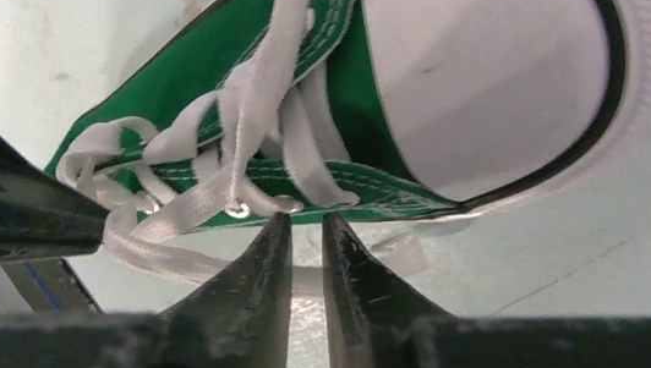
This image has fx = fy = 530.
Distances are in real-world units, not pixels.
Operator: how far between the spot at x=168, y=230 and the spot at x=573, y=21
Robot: approx. 0.116 metres
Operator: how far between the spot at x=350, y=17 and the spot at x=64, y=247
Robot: approx. 0.098 metres
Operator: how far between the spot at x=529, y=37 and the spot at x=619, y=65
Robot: approx. 0.018 metres
